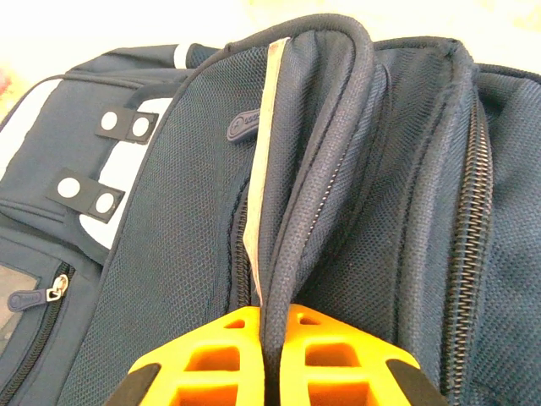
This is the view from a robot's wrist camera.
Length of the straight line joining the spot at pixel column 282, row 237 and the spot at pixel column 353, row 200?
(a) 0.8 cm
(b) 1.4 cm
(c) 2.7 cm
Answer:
c
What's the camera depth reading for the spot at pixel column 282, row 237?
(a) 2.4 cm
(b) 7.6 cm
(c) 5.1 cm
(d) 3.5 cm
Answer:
b
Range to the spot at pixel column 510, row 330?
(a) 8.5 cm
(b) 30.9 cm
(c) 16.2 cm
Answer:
a
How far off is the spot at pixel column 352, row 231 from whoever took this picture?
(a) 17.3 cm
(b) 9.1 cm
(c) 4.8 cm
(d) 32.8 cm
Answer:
b
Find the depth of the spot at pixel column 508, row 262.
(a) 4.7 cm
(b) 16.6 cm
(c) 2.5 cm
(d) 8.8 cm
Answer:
d
